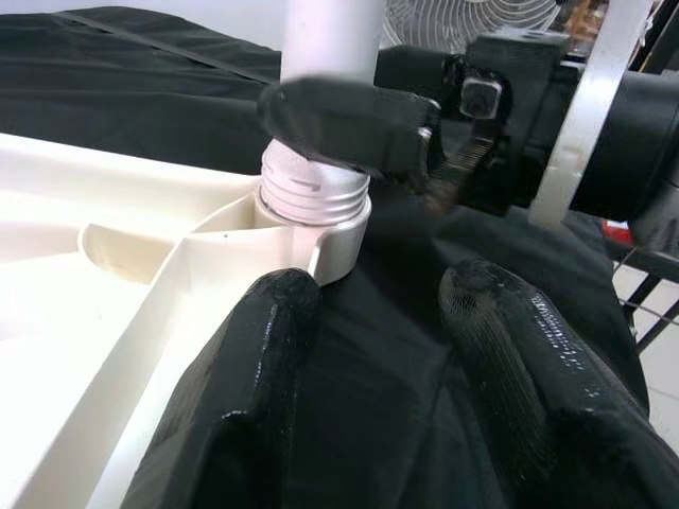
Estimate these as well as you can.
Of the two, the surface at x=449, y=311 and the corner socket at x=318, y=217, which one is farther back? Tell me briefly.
Farther: the corner socket at x=318, y=217
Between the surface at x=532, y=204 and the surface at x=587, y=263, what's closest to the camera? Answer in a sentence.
The surface at x=532, y=204 is closer to the camera.
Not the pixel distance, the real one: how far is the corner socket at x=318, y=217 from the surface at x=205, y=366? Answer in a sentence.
It comes to 11.6 centimetres.
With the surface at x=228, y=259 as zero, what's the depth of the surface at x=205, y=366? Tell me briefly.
About -10.2 centimetres.
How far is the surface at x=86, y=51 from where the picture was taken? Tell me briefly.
Estimated at 44.4 centimetres.
